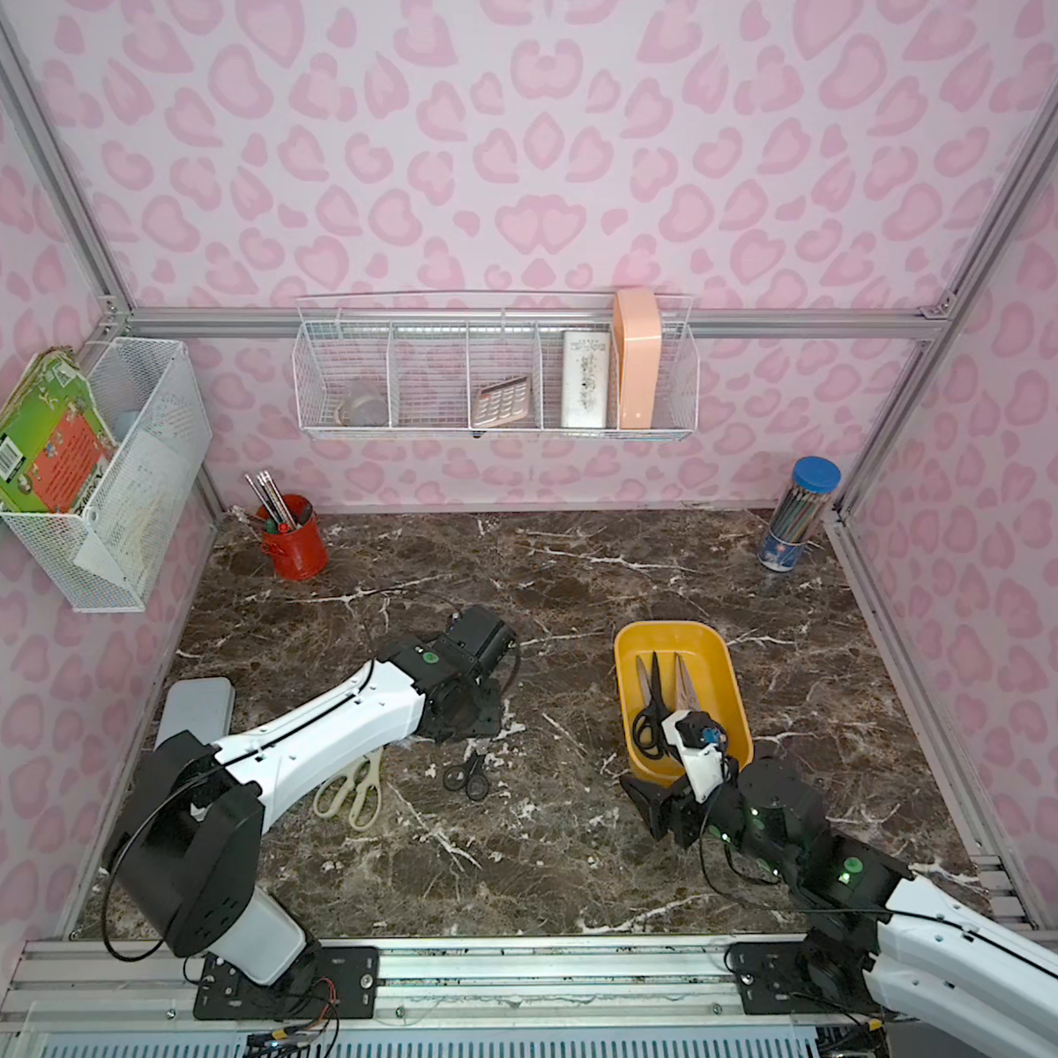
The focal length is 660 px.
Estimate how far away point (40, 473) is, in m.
0.722
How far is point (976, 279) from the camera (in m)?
0.904
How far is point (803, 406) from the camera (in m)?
1.115
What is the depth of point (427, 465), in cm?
120.6
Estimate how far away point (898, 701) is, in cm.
97.8
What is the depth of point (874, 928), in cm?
56.7
